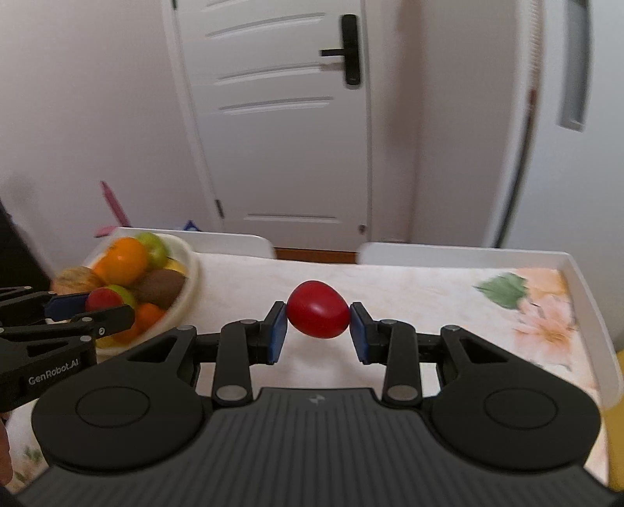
Question: If I drew a straight line from point (183, 456) to point (465, 218), how long would it be in cm? Roughly is fine.
Answer: 53 centimetres.

Question: whats closer to the camera point (465, 218) or point (389, 128)
Answer: Point (465, 218).

Question: Tell me how far into the scene point (96, 282) sits, measured from the camera. (Unit: cm) Roughly is fine.
Answer: 26 centimetres.

Question: Point (93, 135) and point (312, 404): which is further from the camera?
Answer: Point (93, 135).

Question: Which is farther from the spot the photo was taken from, point (183, 456) or point (270, 10)?
Answer: Point (270, 10).

Question: How far do you reckon point (270, 10) is from point (389, 128) in cm? Roughly is fine.
Answer: 65 centimetres.

